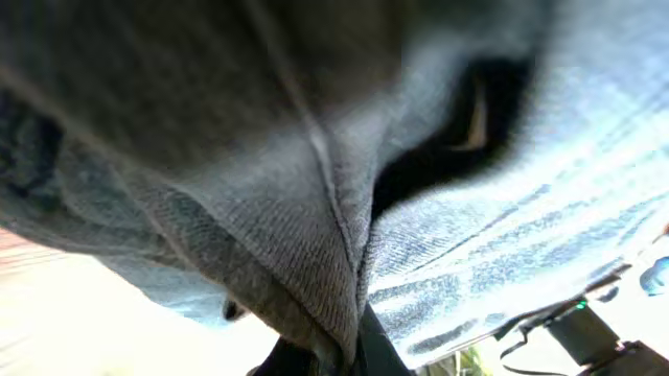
Projected onto the approach axis, the distance from the fingertips to the fabric seen at (237, 153) comes to 1.6 centimeters.
Relative to where the gripper currently aims, the fabric seen at (237, 153) lies 2.5 centimeters left and 4.1 centimeters up.
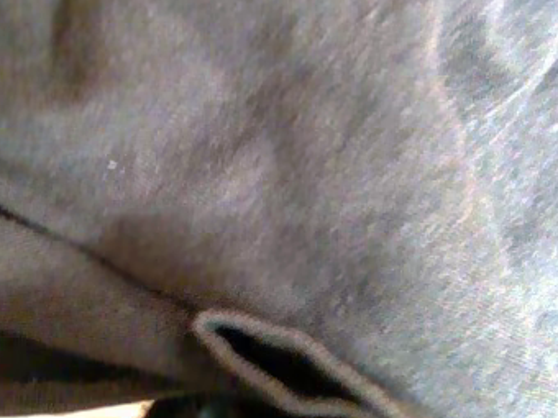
Projected onto the approach axis, the distance from the fingertips to the fabric seen at (299, 164) comes to 2.3 centimeters.
Relative to where the gripper currently aims, the fabric seen at (299, 164) lies 1.7 centimeters right and 3.7 centimeters up.
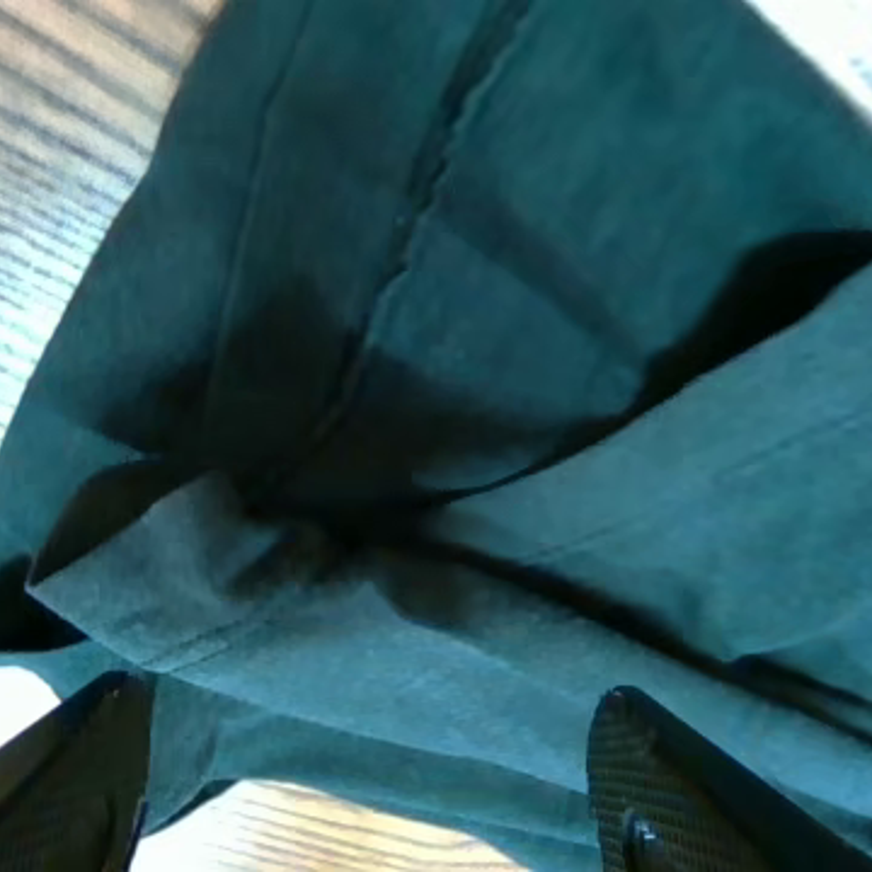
Projected onto the approach axis, the distance from the fingertips to the fabric seen at (563, 396) comes to 5.6 centimeters.
Relative to where the gripper currently aims, the fabric seen at (563, 396) lies 3.4 centimeters right and 1.8 centimeters up.
